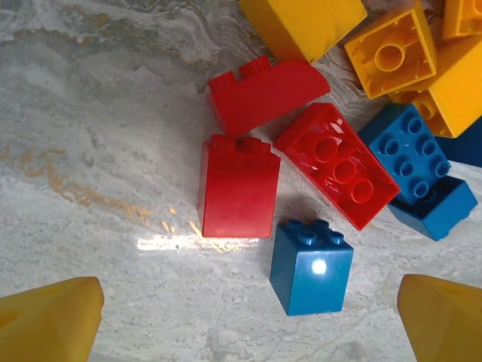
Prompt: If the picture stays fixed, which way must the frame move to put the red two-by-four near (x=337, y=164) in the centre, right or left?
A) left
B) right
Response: B

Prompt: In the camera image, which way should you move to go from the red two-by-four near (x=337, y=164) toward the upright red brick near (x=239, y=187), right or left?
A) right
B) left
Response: B

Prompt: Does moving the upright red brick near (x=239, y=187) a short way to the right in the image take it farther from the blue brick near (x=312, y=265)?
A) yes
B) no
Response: B

